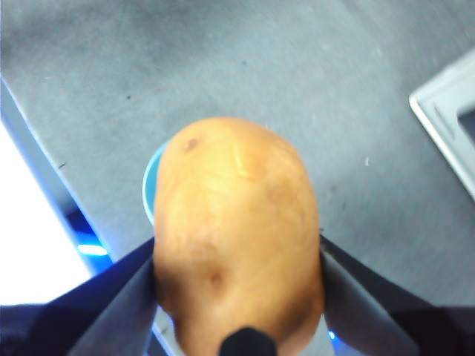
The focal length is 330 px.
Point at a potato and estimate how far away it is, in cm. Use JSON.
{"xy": [238, 222], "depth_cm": 9.2}
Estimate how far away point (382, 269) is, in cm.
39.8
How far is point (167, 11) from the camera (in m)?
0.415
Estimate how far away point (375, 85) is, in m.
0.426
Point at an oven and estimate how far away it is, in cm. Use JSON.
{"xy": [450, 112], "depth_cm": 35.2}
